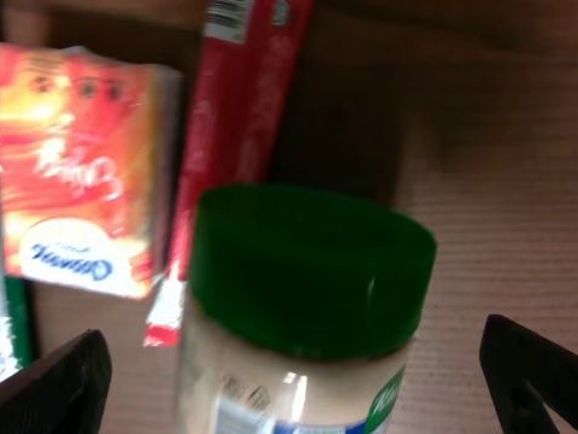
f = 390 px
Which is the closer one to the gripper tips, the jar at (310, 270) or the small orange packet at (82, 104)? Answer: the jar
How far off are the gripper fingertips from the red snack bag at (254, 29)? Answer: approx. 10 cm
